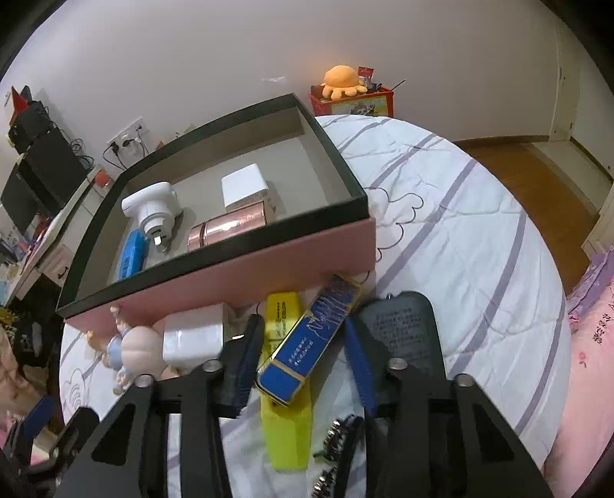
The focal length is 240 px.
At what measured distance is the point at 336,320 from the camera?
11.8 cm

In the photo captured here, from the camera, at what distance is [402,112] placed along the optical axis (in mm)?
1046

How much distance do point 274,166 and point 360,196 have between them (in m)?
0.167

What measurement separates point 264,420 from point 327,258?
3.68 inches

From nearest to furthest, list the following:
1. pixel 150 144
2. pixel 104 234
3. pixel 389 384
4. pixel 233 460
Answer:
pixel 389 384 → pixel 233 460 → pixel 104 234 → pixel 150 144

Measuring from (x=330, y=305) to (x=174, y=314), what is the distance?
0.345 ft

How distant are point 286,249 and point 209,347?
0.240 feet

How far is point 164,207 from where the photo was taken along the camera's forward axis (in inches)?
7.83

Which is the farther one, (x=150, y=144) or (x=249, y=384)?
(x=150, y=144)

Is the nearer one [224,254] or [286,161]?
[224,254]

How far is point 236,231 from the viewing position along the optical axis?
0.419 feet

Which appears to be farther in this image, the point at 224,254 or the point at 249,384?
the point at 224,254

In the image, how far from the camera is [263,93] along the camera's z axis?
0.863 metres

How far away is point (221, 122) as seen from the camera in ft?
0.835

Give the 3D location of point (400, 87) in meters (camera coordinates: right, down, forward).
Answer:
(0.521, -0.931, 0.922)

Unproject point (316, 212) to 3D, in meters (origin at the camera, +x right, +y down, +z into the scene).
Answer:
(0.006, -0.023, 0.106)

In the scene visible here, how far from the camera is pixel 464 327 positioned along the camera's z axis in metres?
0.108

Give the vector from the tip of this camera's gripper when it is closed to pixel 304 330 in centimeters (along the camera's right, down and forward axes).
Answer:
(0.0, -0.4, -1.8)

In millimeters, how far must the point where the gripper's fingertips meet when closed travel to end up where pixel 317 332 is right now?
19

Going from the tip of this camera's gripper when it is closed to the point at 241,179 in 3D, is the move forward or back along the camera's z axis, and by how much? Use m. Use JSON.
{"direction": "forward", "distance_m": 0.070}

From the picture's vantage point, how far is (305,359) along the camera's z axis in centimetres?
10.3

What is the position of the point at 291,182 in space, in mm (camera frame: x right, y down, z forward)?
(-11, -77, 217)

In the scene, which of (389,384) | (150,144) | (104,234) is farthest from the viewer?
(150,144)

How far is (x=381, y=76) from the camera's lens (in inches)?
34.12

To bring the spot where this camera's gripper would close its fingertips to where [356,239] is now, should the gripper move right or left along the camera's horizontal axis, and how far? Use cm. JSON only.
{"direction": "right", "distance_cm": 2.7}

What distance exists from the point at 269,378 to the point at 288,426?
0.030 meters

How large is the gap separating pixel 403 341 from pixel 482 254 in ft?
0.286
